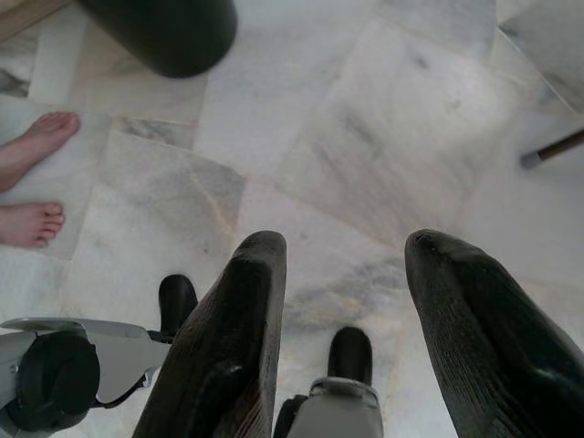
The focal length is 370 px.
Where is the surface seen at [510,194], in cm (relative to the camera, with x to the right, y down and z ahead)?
(38.0, -3.5, 62.7)

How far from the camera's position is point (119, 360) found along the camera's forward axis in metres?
0.348

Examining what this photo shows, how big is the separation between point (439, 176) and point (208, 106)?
1.511ft

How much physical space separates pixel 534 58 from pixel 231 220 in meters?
0.624

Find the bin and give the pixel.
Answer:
(164, 33)

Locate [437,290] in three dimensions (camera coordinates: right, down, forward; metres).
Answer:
(0.032, 0.016, 0.078)

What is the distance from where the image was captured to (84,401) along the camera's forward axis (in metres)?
0.339

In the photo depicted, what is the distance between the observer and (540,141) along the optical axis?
63.5cm

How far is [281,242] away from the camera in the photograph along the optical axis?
0.096 m

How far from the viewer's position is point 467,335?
65 millimetres

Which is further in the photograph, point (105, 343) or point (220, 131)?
point (220, 131)

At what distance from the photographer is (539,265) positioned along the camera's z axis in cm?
60.2

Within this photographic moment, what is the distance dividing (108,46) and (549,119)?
0.906 metres

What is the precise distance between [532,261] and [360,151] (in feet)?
1.112

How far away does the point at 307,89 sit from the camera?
27.88 inches

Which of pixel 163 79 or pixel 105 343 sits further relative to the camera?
pixel 163 79

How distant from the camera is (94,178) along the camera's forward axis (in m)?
0.763
